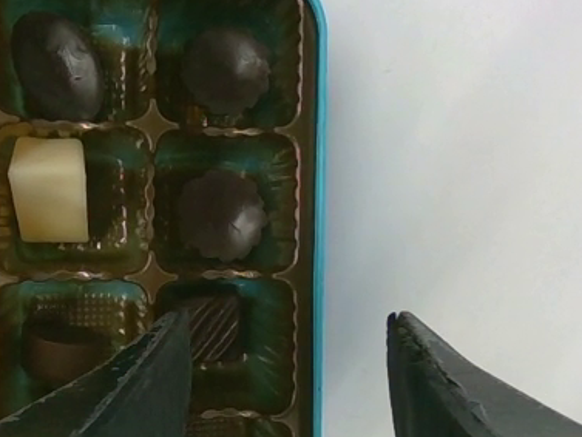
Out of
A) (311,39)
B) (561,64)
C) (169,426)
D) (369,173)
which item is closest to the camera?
(169,426)

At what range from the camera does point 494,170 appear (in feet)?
0.909

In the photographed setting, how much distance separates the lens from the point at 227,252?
0.677 ft

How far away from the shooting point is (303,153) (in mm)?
197

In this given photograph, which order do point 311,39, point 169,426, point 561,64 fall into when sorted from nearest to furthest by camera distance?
1. point 169,426
2. point 311,39
3. point 561,64

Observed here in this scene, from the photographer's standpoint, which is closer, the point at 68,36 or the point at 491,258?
the point at 68,36

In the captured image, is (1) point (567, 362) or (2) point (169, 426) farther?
(1) point (567, 362)

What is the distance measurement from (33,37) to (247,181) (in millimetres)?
74

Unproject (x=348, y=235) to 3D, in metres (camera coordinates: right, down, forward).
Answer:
(0.022, 0.007, 0.258)

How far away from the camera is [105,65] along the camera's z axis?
20.6 centimetres

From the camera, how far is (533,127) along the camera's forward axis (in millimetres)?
283

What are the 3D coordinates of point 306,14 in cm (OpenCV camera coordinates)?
(0.4, -5.8, 19.4)

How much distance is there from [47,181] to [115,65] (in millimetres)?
45

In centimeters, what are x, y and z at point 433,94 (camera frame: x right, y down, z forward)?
(5.7, -4.9, 26.9)

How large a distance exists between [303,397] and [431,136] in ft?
0.405

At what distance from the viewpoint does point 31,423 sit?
0.084 metres

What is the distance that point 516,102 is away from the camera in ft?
0.919

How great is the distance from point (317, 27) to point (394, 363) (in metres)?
0.105

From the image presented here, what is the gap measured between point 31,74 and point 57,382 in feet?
0.295

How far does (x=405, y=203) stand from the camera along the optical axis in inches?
10.43

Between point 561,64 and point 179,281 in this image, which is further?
point 561,64

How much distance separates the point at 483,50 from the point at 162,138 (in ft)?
0.479

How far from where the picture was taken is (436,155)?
0.269 m
